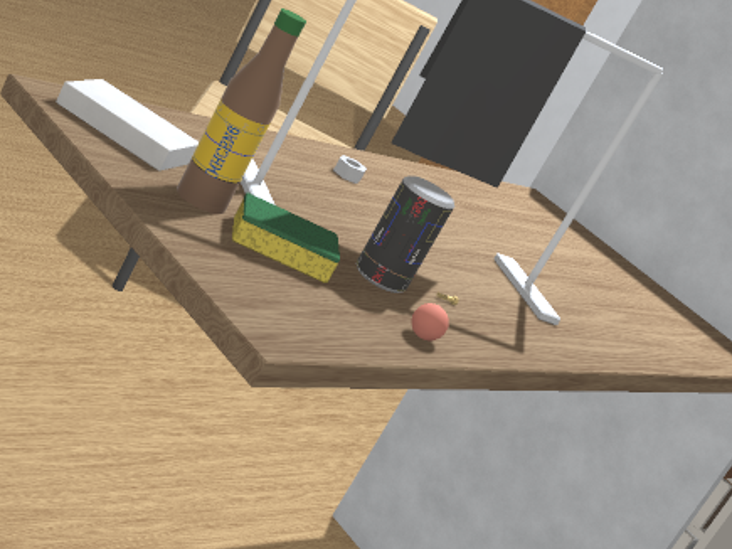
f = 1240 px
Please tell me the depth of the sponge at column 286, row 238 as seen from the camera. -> 1.32 m
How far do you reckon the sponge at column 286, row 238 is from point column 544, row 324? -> 0.43 m
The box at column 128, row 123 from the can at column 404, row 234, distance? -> 0.34 m
